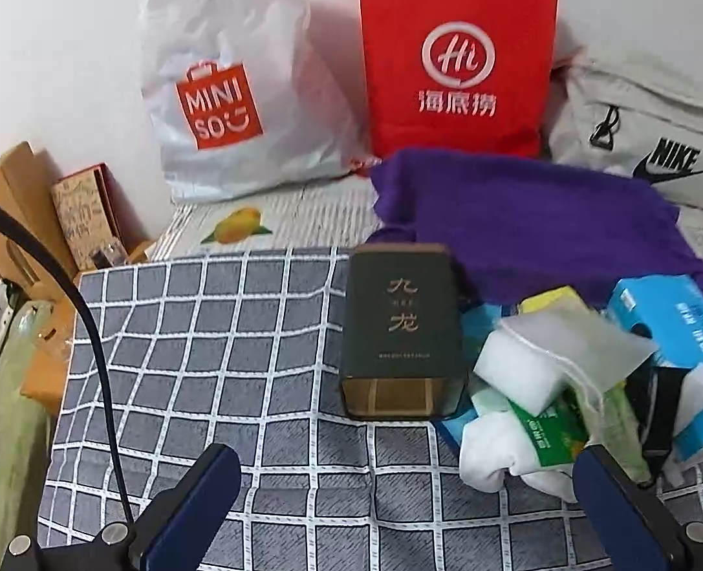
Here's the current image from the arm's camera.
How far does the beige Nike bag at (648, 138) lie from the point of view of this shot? It's about 387 mm away.
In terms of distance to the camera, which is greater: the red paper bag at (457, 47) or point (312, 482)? The red paper bag at (457, 47) is more distant.
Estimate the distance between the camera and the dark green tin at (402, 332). It's 247 mm away.
